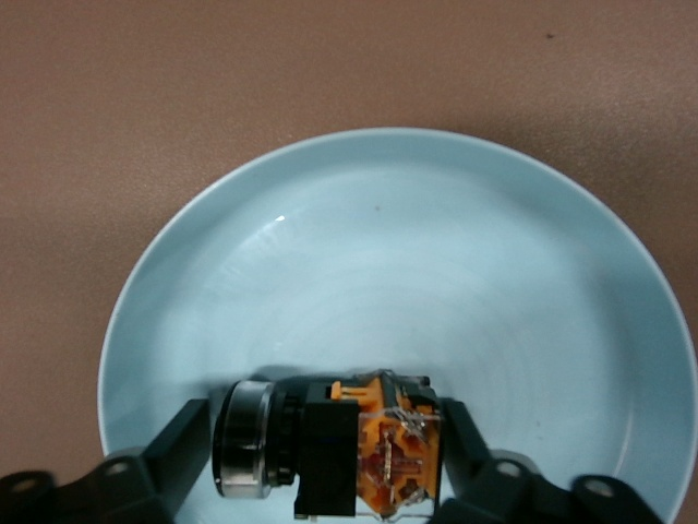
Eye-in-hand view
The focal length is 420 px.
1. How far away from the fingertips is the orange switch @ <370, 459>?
About 44 mm.
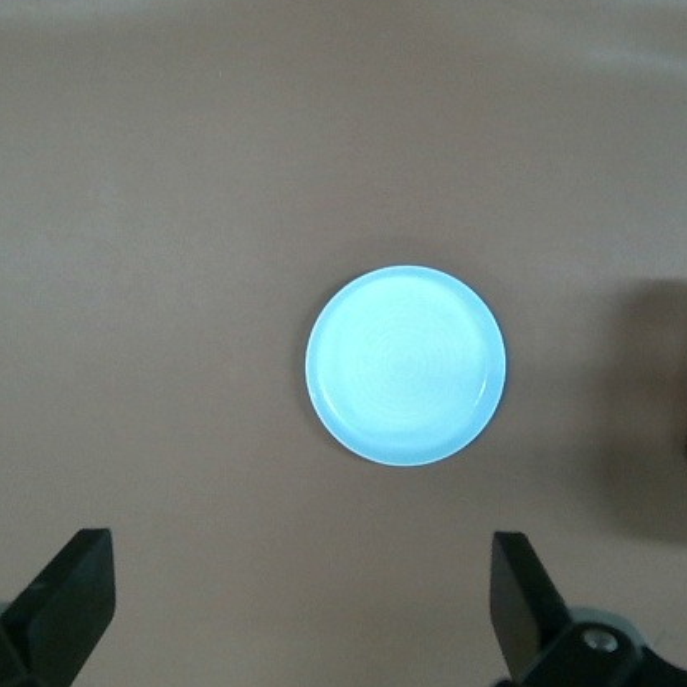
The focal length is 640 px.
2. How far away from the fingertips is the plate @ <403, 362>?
About 448 mm.
